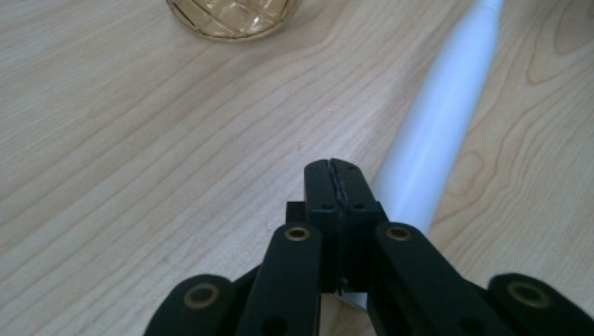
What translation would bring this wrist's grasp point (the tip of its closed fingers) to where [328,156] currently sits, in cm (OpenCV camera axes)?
(0.4, -1.3, 2.0)

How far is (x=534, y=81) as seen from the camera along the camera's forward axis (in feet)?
0.50

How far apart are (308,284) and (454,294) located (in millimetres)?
26

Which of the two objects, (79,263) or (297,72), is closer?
(79,263)

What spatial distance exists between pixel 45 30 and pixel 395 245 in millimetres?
198

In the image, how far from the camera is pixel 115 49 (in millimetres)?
153

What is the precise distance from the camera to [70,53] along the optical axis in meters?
0.15

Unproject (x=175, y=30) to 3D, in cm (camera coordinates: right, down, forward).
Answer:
(-6.4, -7.3, 15.9)

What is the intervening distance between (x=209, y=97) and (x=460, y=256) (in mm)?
128

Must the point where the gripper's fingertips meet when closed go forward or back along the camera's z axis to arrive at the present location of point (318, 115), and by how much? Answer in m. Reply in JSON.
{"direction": "forward", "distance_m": 0.028}

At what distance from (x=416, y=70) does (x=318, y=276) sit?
12.9 centimetres

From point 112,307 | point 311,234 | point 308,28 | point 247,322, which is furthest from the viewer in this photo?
point 308,28

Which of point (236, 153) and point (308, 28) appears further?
point (308, 28)

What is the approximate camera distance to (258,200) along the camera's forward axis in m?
0.12

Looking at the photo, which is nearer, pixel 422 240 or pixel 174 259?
pixel 422 240

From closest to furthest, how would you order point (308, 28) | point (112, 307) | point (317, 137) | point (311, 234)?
point (311, 234), point (112, 307), point (317, 137), point (308, 28)

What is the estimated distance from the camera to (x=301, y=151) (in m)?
0.13

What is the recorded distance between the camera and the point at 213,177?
0.422 ft

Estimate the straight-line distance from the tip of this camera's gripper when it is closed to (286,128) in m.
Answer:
0.04

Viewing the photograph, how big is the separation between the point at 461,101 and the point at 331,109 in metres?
0.06

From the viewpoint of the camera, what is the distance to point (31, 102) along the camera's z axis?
5.53 inches

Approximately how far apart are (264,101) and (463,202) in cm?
9.8

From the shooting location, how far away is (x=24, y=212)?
121 mm

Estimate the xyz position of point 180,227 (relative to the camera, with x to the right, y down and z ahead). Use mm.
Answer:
(-46, 24, 120)

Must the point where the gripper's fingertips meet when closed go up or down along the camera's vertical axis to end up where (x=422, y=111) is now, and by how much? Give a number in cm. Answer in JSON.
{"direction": "up", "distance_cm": 3.1}

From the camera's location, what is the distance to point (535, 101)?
5.78 inches

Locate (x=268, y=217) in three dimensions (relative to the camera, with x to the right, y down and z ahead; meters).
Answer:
(-0.012, 0.020, 0.122)
